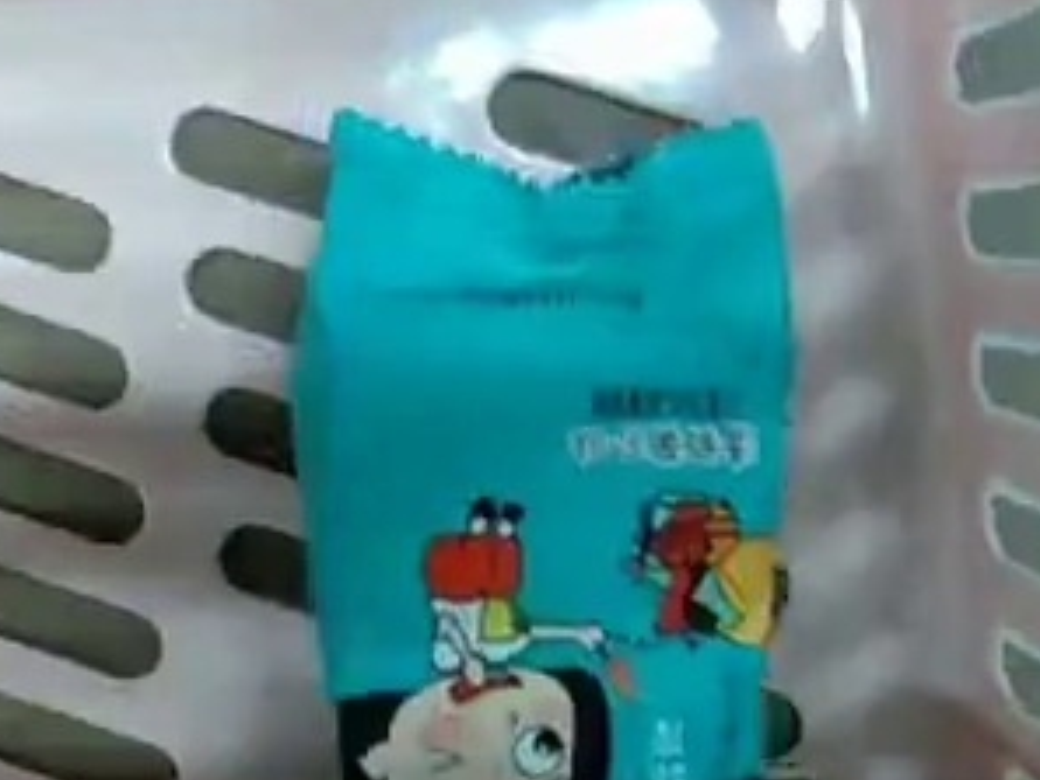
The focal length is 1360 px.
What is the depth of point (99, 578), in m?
0.180
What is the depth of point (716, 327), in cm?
14.3
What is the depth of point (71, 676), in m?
0.181
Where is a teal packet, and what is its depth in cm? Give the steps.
Pixel: (544, 376)
Opposite edges: (320, 633), (764, 644)
Size in pixels = sqrt((764 - 320)^2 + (644 - 633)^2) = 444 px
Actual size: about 4.6 cm
Distance from the camera = focal length * actual size / size in pixels = 1360 * 4.6 / 444 = 14.1 cm
